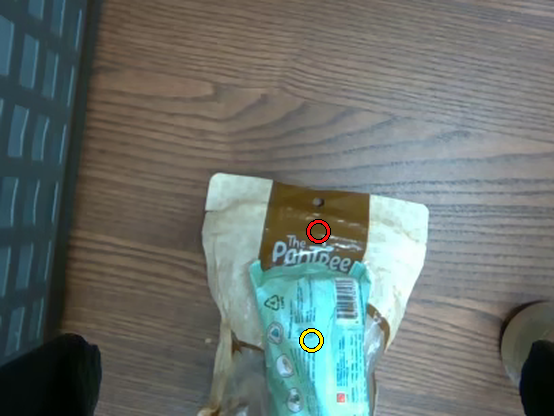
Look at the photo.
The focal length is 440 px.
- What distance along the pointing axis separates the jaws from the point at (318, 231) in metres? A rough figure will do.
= 0.18
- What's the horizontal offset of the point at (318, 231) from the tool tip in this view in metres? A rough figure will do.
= right: 0.01
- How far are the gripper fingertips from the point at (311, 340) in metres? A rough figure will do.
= 0.17
